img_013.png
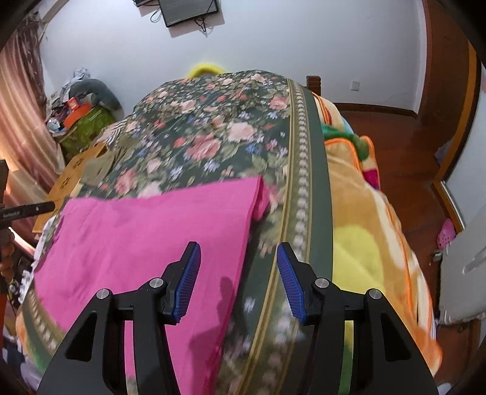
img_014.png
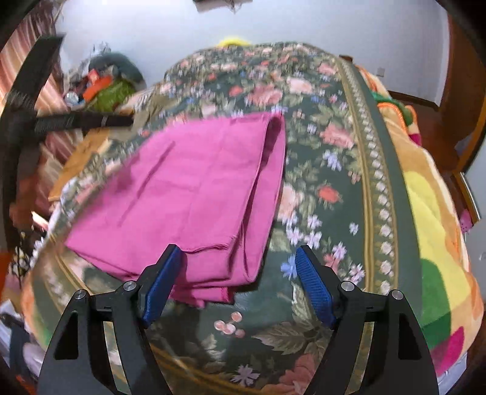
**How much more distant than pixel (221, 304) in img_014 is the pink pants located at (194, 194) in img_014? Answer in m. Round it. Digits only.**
0.03

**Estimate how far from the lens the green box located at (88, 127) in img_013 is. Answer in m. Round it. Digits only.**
1.13

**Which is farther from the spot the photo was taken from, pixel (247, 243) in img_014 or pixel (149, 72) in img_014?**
pixel (149, 72) in img_014

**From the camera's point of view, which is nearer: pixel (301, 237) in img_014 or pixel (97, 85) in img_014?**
pixel (301, 237) in img_014

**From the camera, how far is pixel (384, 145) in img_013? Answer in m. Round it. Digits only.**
1.07

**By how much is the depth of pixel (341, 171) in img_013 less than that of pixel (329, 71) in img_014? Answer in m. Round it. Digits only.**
0.07

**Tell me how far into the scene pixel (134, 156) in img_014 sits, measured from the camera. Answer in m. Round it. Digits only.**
0.19

